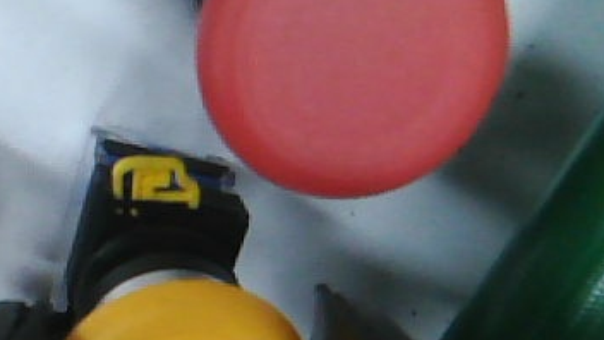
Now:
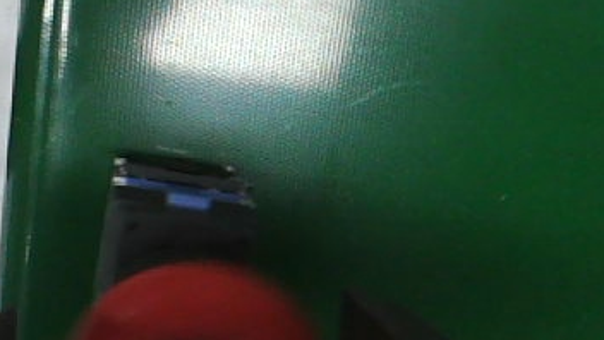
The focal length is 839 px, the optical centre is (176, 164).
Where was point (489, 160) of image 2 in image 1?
out of view
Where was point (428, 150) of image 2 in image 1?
out of view
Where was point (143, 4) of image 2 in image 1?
out of view
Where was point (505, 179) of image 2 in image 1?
out of view
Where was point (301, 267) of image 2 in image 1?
out of view
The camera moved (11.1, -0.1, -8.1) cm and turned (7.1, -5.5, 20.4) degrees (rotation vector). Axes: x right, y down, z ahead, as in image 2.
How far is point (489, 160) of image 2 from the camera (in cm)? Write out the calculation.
Same point in image 1: out of view, so can't triangulate
Depth by eye: about 20.0 cm
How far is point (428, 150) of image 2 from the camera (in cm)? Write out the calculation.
Same point in image 1: out of view, so can't triangulate
Depth by eye: about 19.8 cm
